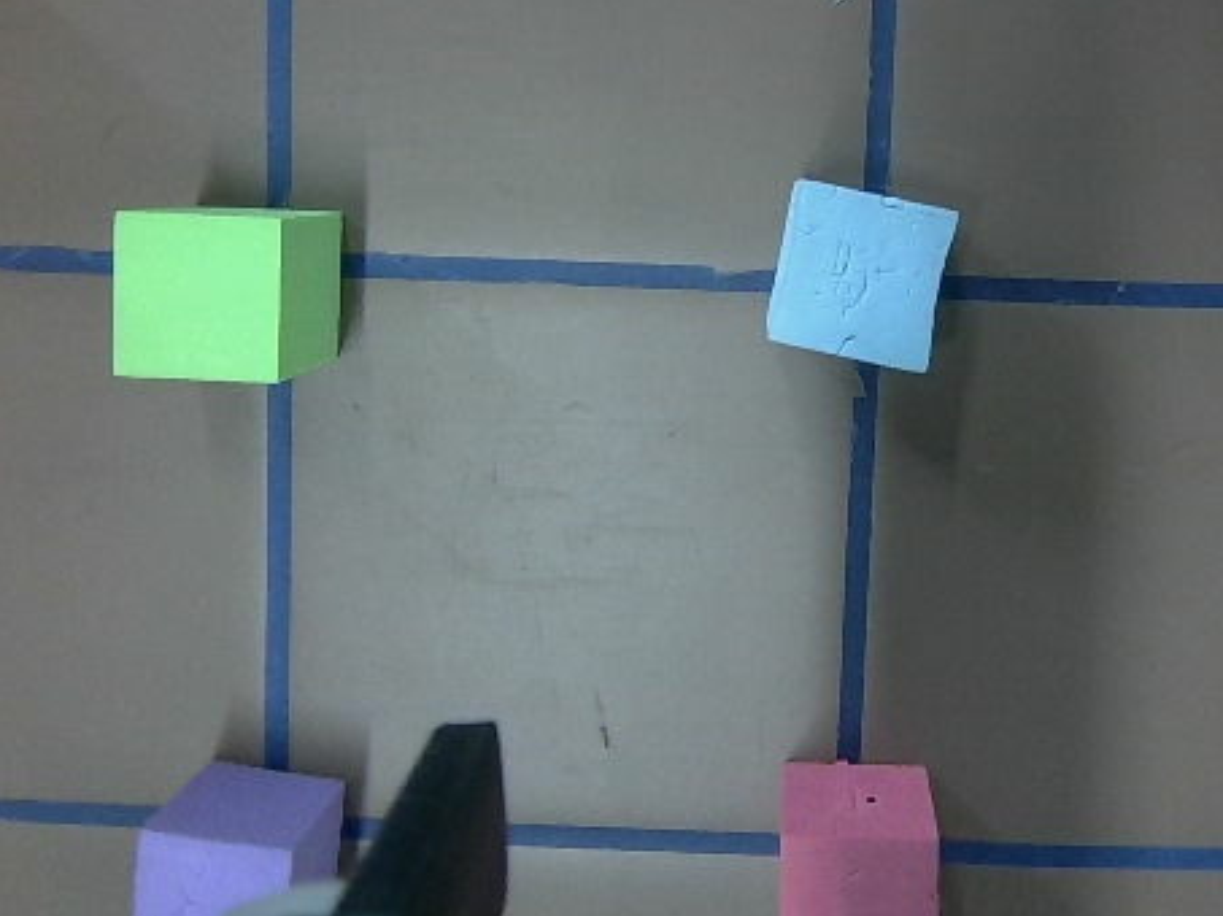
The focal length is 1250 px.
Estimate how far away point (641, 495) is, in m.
0.519
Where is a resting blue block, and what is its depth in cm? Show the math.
Pixel: (865, 255)
Opposite edges: (778, 259), (937, 291)
Span in the image = sqrt((937 - 778)^2 + (291 - 259)^2) = 162 px
Actual span ≈ 6.0 cm
Distance = focal length * actual span / span in the image = 1250 * 6.0 / 162 = 46.3 cm
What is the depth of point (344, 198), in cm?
50.9
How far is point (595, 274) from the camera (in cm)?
51.1
